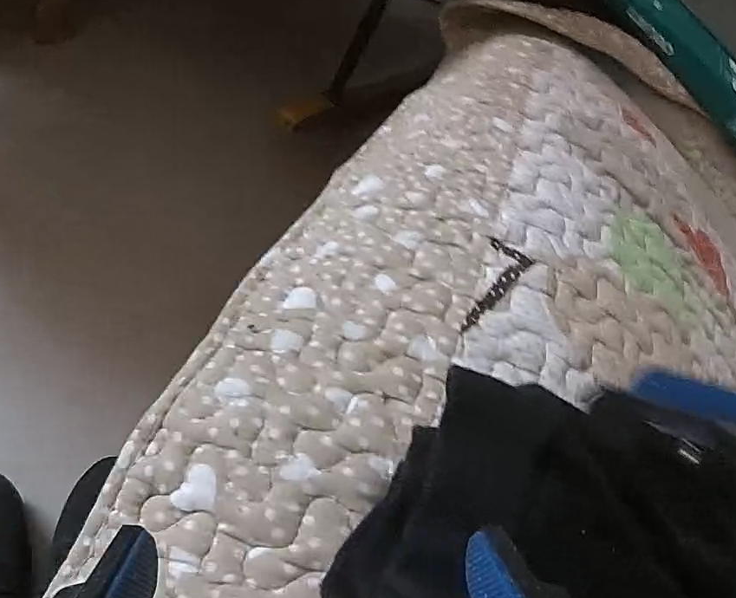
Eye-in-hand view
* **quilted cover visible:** yes
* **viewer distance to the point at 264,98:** 28in
